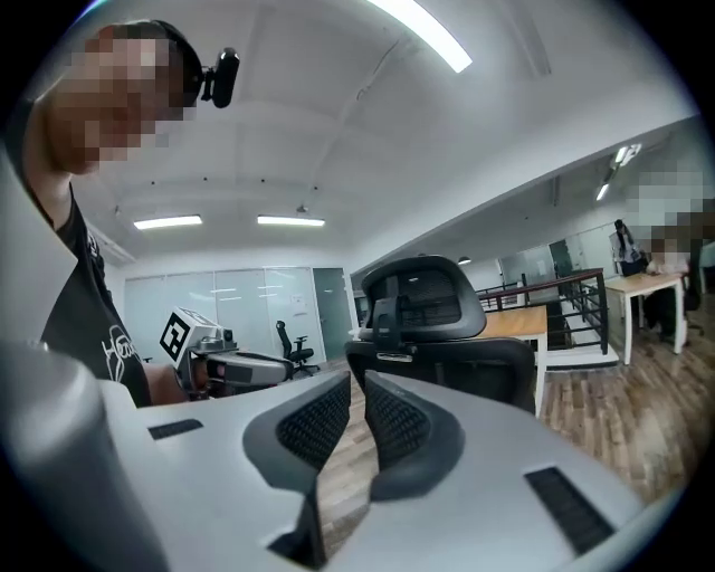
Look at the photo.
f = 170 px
Question: Please determine how far apart the point at [244, 280] and the chair located at [436, 324] are.
(A) 5.9 feet
(B) 12.4 feet
Answer: B

Question: In this picture, how far from the camera is the point at [390, 289]?
(A) 2.1 feet
(B) 5.5 feet
(C) 1.3 feet
(D) 3.4 feet
Answer: C

Question: How far is the point at [426, 202] to the point at [320, 164]?
(A) 6.4 feet
(B) 3.6 feet
(C) 11.4 feet
(D) 20.3 feet
Answer: A

Question: The point at [491, 163] from the point at [294, 261], distance?
(A) 6.3 feet
(B) 60.5 feet
(C) 13.4 feet
(D) 28.5 feet
Answer: C

Question: What's the depth to the chair located at [436, 324]?
(A) 0.7 feet
(B) 0.4 feet
(C) 1.1 feet
Answer: C

Question: Along the viewing direction, how far away is the point at [491, 163]?
(A) 2.5 feet
(B) 5.2 feet
Answer: B

Question: Camera distance of the point at [244, 280]?
(A) 10.3 feet
(B) 7.0 feet
(C) 4.7 feet
Answer: A

Question: Need the farther of the point at [294, 261] and the point at [320, 164] from the camera.
(A) the point at [320, 164]
(B) the point at [294, 261]
Answer: B

